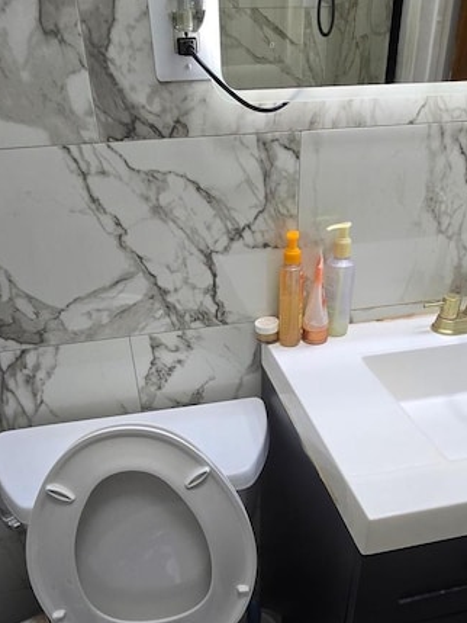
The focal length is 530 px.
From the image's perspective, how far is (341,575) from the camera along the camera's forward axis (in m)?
0.72

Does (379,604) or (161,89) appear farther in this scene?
(161,89)

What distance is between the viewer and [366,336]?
1.05 meters

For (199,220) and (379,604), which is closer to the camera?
(379,604)

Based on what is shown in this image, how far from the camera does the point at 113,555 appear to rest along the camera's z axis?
84cm

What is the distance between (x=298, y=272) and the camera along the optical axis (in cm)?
97

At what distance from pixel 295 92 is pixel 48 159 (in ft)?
1.32

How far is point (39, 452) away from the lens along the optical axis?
93 cm

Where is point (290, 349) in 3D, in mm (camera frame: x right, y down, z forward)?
(110, 79, 1020)

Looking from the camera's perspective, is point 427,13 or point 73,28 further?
point 427,13

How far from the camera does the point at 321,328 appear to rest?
3.32ft

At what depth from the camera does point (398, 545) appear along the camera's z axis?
64 cm

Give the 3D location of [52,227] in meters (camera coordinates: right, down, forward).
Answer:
(-0.29, -0.13, 0.92)

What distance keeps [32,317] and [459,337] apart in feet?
2.61

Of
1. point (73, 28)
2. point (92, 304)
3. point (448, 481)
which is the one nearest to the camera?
point (448, 481)

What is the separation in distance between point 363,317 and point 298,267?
0.73ft

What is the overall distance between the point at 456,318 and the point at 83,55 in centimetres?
77

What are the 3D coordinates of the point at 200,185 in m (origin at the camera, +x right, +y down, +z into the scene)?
(-0.05, -0.20, 0.94)

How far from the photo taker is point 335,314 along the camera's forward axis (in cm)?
104

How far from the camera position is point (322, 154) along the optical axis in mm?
968

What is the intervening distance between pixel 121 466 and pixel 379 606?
43 centimetres

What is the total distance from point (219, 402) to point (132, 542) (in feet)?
1.09

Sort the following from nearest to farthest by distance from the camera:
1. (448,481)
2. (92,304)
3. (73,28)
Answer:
(448,481)
(73,28)
(92,304)
